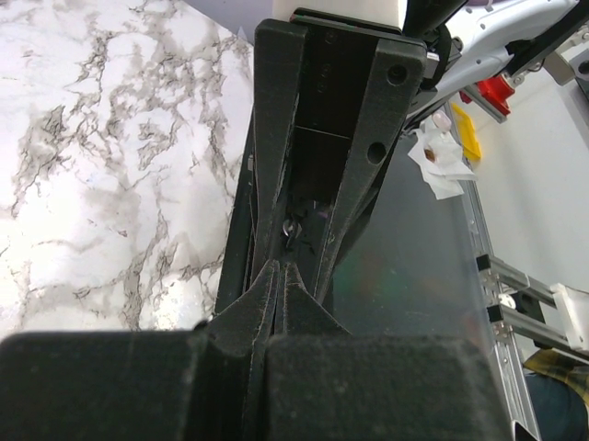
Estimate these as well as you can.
pixel (252, 313) depth: 9 cm
pixel (154, 317) distance from lens: 34 cm
Euclidean pixel (252, 313)–pixel (494, 62): 43 cm
